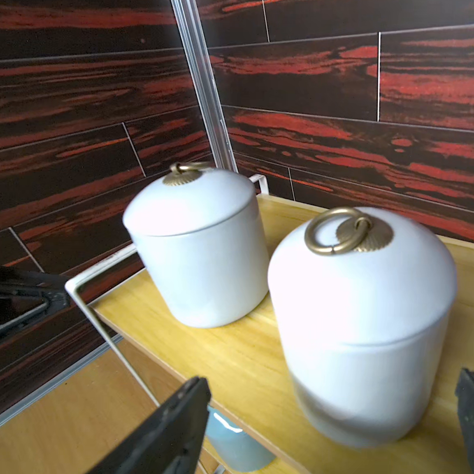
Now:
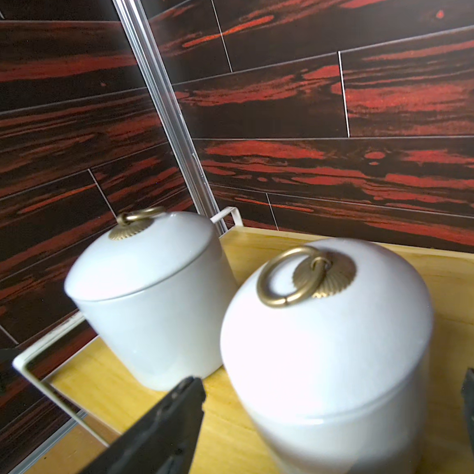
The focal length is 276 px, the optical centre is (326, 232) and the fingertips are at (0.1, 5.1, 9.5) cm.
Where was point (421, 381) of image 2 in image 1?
[437, 340]
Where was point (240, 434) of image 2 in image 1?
[262, 372]
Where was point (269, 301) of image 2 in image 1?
[316, 248]
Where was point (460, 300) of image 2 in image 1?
[473, 287]
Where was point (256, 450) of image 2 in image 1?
[276, 387]
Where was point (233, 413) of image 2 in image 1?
[256, 354]
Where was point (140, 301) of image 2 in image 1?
[187, 243]
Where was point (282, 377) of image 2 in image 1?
[322, 313]
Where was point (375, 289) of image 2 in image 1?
[409, 252]
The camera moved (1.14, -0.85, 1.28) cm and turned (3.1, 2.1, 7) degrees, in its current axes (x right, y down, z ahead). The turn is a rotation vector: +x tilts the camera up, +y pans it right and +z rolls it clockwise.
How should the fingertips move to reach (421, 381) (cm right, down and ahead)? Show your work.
Match in image 1: (437, 340)
Lens distortion: small
Without the rotation = (437, 340) rotated by (-3.1, -2.1, -7) degrees = (441, 342)
Shift in y = 342 − 381 = -39 px
Pixels from centre = 342 − 232 = 110 px
Depth = (focal length × move down − pixels from centre × move ahead) ÷ shift = (276 × (-0.85) − 110 × 1.28) ÷ (-39) = (-234.6 − 140.8) ÷ (-39) = -375.4 ÷ (-39) = 9.6 cm
Right of the camera ≈ 3.3 cm
Down from the camera ≈ 4.9 cm
From the fingertips = (right, down, depth) − fingertips = (3.3, 4.9, 9.6) − (0.1, 5.1, 9.5) = (3.2, -0.2, 0.1) cm
If I closed now, would that point be between the fingertips? maybe
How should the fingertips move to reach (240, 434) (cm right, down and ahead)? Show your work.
Match in image 1: (262, 372)
Lens distortion: small, but non-square pixels can throw off triangulation
Depth ≈ 14.5 cm
Right of the camera ≈ -4.5 cm
Down from the camera ≈ 9.9 cm
From the fingertips = (right, down, depth) − fingertips = (-4.5, 9.9, 14.5) − (0.1, 5.1, 9.5) = (-4.6, 4.8, 5.0) cm
If I closed now, would that point be between the fingertips? no
